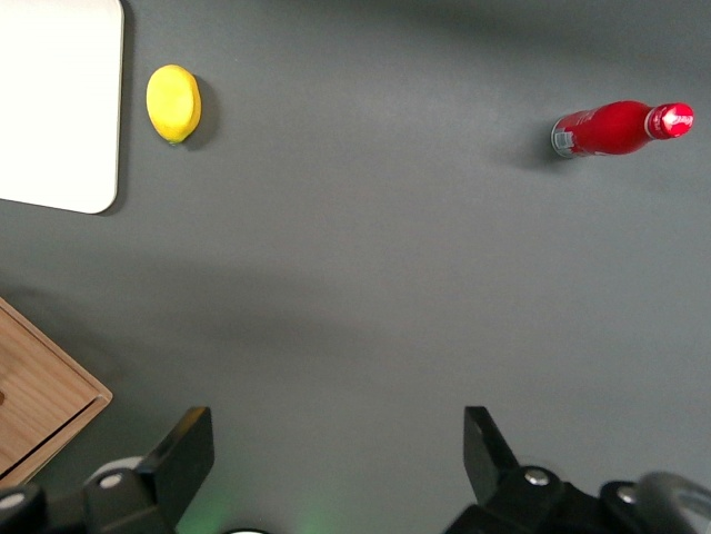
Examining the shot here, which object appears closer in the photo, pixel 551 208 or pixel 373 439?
pixel 551 208

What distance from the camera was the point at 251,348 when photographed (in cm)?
59.1

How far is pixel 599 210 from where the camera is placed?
54.9 cm

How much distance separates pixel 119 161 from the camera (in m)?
0.536

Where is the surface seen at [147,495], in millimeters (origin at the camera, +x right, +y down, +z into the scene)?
(-49, 52, 97)

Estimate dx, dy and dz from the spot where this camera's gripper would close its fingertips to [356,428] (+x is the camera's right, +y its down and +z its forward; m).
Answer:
(0.003, 0.180, 0.464)

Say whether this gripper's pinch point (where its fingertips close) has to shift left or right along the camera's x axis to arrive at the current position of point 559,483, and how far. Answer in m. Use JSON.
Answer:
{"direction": "right", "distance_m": 0.054}

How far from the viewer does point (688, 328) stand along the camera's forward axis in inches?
23.07

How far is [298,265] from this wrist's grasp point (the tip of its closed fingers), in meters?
0.420

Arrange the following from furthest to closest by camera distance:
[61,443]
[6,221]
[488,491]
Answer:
[6,221], [61,443], [488,491]

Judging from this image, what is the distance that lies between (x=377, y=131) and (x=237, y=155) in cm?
17.7

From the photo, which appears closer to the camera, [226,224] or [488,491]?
[488,491]

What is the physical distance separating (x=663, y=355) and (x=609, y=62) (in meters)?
0.399

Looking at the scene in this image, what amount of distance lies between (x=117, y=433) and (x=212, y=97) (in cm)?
49.4

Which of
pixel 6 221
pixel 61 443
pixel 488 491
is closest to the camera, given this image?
pixel 488 491

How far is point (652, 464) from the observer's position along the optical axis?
63.5cm

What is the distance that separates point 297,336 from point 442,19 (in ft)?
1.431

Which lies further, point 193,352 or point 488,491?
point 193,352

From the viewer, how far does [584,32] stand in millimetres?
502

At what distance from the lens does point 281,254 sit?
0.562 metres

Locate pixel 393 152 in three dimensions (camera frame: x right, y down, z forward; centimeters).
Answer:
(4.1, -14.2, 53.3)

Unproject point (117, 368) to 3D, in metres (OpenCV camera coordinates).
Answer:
(-0.343, 0.143, 0.598)

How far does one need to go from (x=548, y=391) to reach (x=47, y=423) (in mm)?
644

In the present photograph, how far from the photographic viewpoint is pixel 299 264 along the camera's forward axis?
1.852 ft

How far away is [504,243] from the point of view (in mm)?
558

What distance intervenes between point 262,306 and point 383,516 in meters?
0.378

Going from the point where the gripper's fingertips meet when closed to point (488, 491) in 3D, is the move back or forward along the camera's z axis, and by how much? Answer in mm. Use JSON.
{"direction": "back", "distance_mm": 47}
